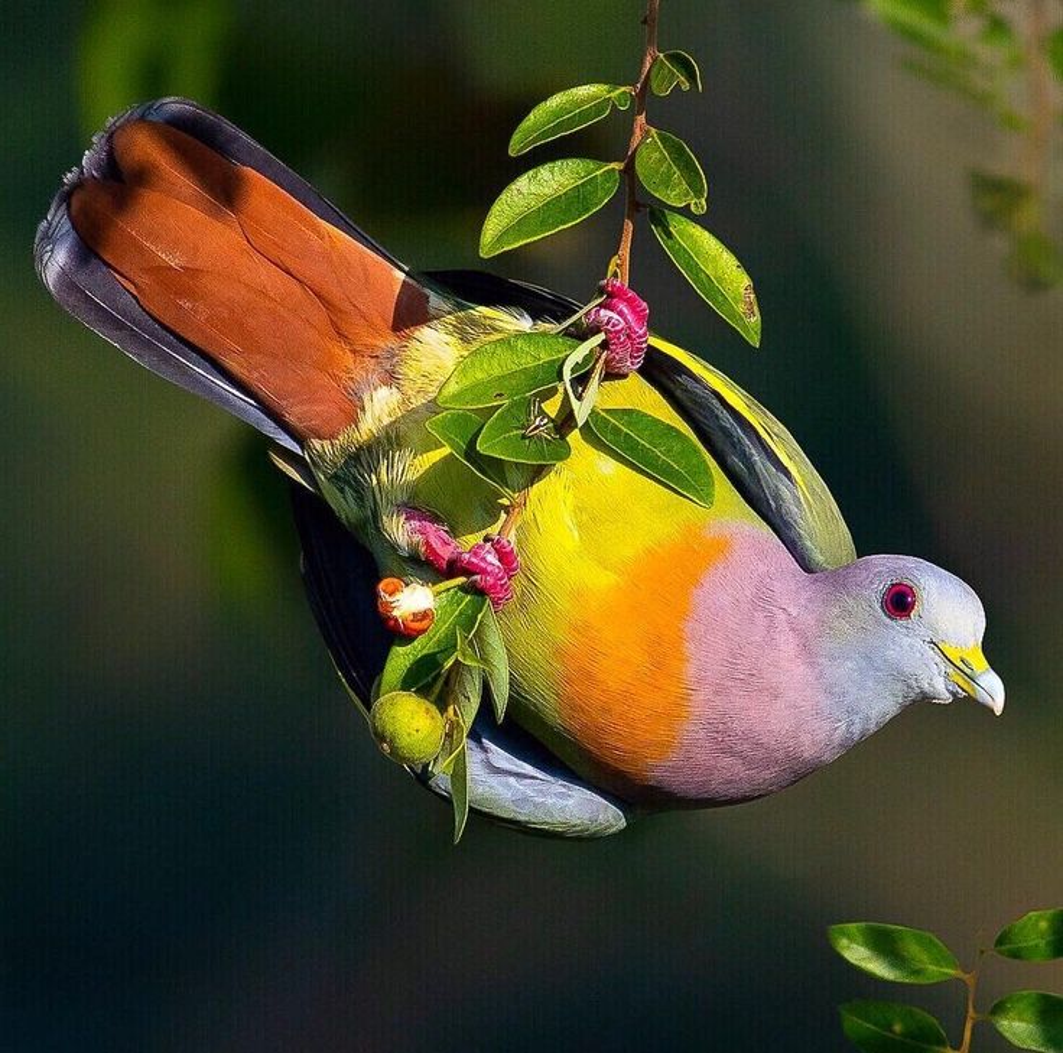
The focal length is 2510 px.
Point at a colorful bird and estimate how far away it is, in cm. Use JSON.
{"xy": [600, 540], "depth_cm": 61.7}
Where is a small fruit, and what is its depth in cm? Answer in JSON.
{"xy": [408, 727], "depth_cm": 50.3}
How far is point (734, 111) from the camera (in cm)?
82.9
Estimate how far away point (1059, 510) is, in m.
0.842
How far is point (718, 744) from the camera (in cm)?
61.4
